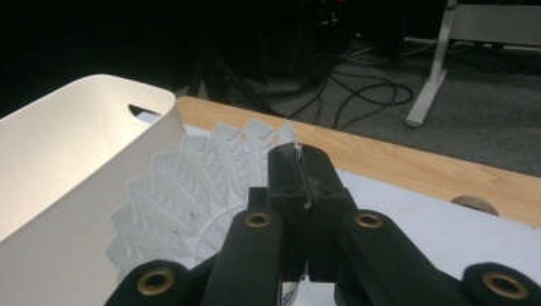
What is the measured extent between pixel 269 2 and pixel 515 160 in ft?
3.79

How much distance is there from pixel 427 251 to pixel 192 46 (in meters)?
1.42

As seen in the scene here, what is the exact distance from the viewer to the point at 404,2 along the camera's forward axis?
137.4 centimetres

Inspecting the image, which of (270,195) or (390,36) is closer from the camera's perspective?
(270,195)

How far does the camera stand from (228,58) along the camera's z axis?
160.6 centimetres

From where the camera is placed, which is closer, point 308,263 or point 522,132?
point 308,263

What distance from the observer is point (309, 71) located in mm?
1634

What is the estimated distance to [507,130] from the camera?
129.2cm

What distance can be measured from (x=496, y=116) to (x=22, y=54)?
1.86 m

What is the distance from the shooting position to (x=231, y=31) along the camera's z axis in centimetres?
149.2

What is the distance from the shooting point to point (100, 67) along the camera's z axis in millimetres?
1272

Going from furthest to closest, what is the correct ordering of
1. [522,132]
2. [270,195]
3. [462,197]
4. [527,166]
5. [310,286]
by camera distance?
1. [522,132]
2. [527,166]
3. [462,197]
4. [310,286]
5. [270,195]

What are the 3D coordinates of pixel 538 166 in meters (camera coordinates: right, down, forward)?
(0.966, 0.050, 1.144)

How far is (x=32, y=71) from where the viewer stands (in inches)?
42.76

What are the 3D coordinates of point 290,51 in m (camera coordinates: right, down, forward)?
(0.096, -0.486, 1.504)

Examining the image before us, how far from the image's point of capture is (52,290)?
0.824 feet

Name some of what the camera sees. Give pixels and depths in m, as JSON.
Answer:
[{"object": "basket", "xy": [45, 169], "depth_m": 0.380}]

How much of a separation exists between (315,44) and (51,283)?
1.54m
